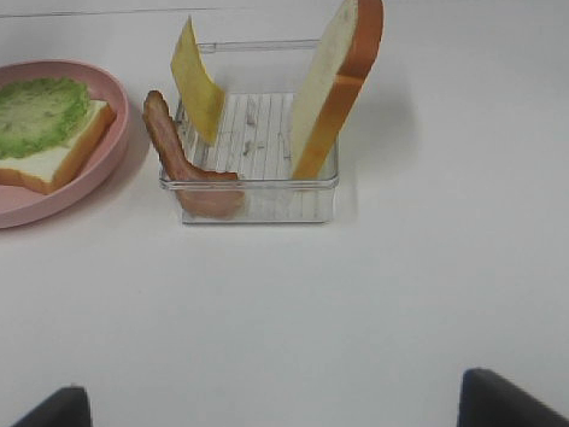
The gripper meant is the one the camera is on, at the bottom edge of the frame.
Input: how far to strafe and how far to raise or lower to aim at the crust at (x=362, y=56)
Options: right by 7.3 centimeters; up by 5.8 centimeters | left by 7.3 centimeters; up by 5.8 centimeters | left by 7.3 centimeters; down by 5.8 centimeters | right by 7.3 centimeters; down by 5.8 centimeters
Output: right by 7.3 centimeters; up by 5.8 centimeters
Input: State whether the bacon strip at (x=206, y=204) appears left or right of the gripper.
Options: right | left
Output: left
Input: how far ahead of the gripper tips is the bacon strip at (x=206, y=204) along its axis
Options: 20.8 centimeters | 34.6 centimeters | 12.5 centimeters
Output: 34.6 centimeters
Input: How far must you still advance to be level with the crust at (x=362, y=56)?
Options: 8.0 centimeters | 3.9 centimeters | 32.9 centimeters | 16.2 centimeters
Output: 32.9 centimeters
